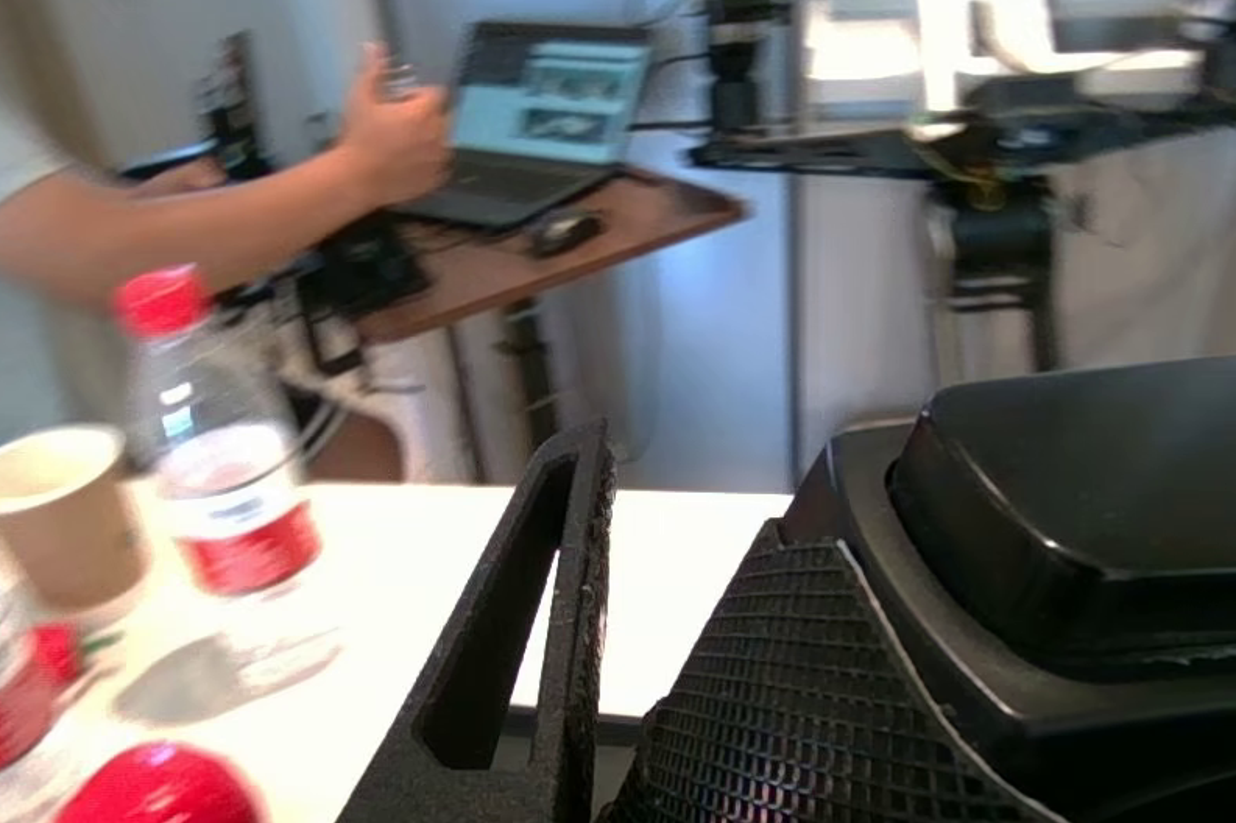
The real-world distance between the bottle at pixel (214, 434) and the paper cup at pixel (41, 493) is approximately 17 centimeters.
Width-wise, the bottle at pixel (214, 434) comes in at 6 centimeters.
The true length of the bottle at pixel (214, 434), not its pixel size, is 21 centimeters.
